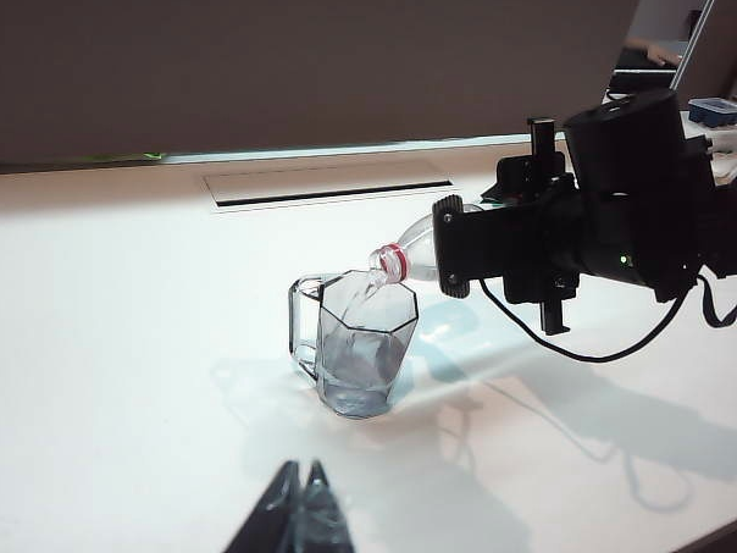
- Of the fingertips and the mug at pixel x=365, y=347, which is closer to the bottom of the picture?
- The fingertips.
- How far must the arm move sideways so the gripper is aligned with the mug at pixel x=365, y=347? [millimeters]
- Right: 13mm.
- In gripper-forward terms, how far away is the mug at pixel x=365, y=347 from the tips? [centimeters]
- 27.0cm.
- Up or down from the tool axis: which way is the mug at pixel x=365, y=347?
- Down.
